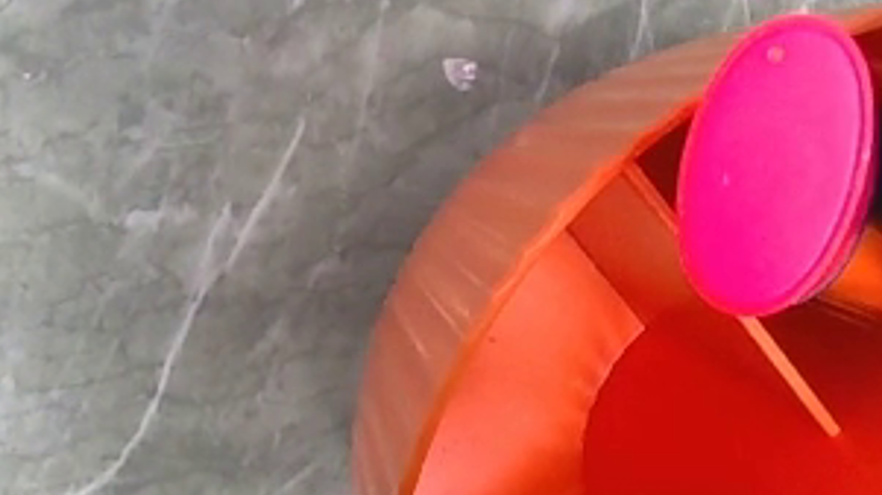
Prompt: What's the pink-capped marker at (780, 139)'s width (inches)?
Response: 0.7 in.

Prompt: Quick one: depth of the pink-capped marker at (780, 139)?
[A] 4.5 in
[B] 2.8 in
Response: A

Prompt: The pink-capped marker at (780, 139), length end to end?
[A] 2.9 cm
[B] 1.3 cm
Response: A

